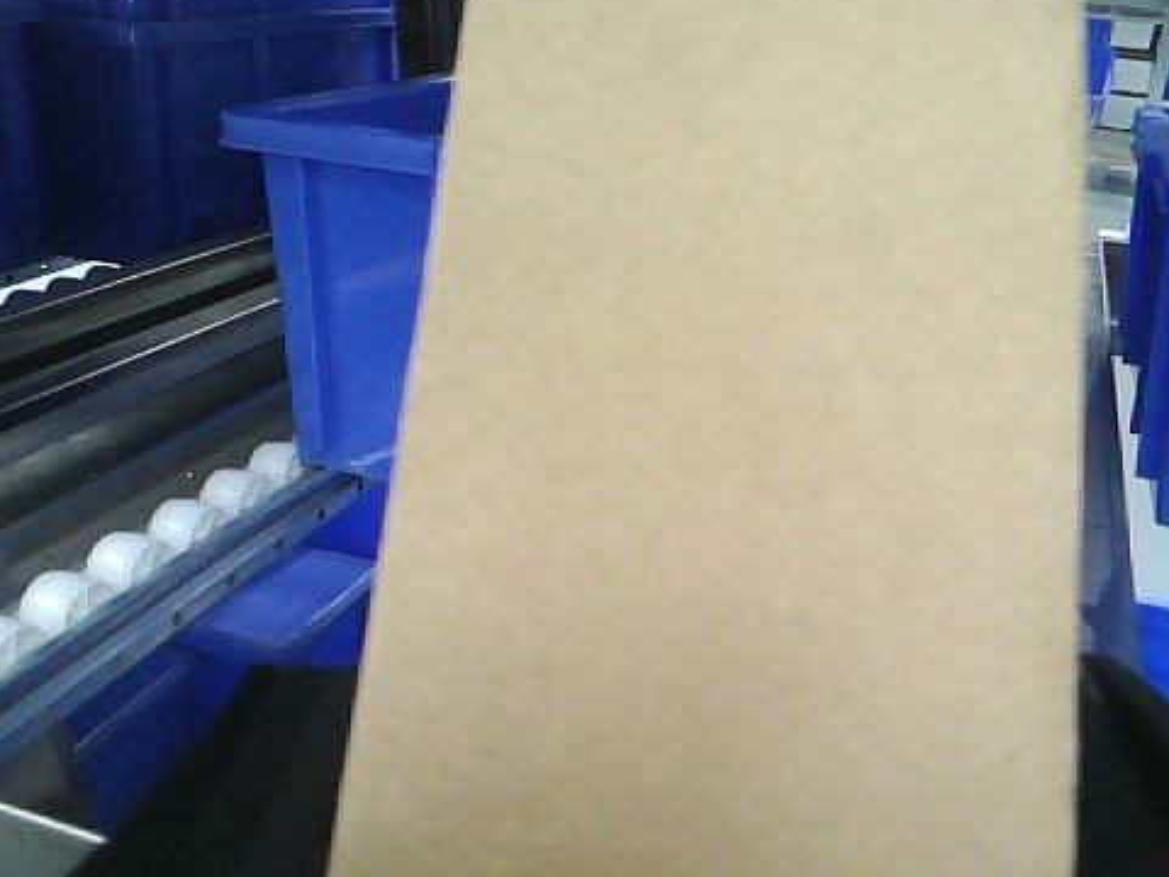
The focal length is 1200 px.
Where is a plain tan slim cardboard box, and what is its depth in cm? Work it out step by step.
Location: (736, 427)
Endpoints: (401, 446), (1080, 456)
Size in pixels = sqrt((1080 - 401)**2 + (456 - 446)**2) = 679 px
True size ~ 4.9 cm
Distance from the camera = focal length * true size / size in pixels = 1200 * 4.9 / 679 = 8.7 cm
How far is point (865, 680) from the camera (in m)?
0.08
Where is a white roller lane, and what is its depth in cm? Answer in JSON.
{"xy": [79, 585], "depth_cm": 48.4}
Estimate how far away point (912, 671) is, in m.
0.08
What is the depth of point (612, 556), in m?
0.09
